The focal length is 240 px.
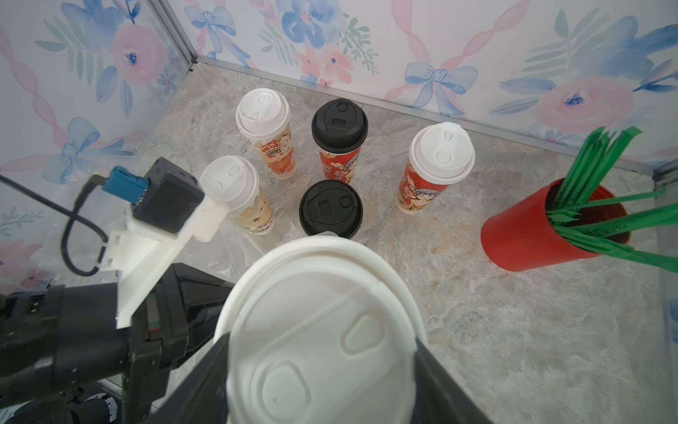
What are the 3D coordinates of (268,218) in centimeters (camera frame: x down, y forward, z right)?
(1.2, 46.4, -10.8)

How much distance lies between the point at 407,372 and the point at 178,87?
84.2 centimetres

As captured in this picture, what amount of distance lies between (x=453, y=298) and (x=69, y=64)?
0.874m

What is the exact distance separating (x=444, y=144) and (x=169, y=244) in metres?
0.350

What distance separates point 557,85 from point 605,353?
1.473 feet

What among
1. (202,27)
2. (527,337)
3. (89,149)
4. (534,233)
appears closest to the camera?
(534,233)

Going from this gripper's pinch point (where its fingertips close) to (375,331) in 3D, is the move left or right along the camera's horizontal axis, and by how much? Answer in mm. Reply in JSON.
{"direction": "right", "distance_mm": 18}

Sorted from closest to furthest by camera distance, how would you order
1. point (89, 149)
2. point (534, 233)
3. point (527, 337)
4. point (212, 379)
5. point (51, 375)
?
1. point (212, 379)
2. point (51, 375)
3. point (534, 233)
4. point (527, 337)
5. point (89, 149)

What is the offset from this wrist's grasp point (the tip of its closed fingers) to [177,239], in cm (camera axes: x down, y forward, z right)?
(-3.5, 5.3, -9.2)

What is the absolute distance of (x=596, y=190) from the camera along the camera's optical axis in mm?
342

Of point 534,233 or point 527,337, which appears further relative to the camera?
point 527,337

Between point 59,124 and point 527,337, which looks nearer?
point 527,337

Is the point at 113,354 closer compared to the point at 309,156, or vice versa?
the point at 113,354

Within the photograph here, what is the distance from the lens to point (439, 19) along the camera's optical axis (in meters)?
0.430

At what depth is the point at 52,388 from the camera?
0.136 metres

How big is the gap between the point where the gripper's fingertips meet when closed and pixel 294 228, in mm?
418

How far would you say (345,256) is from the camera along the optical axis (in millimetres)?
93

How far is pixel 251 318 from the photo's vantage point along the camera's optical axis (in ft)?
0.292

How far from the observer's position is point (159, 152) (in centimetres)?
58.9

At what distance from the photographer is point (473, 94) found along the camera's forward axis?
0.520m

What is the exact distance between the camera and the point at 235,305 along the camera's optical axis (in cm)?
9.2

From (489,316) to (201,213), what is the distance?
499 mm

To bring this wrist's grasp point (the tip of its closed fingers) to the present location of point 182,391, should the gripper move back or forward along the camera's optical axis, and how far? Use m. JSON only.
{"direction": "back", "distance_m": 0.028}

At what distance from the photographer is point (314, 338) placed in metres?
0.087

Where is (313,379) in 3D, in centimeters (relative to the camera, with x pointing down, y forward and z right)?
(5.6, 8.5, -0.4)

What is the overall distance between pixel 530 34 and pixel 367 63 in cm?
29.3

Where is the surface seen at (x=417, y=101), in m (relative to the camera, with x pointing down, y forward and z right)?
(-0.254, 0.586, 0.231)
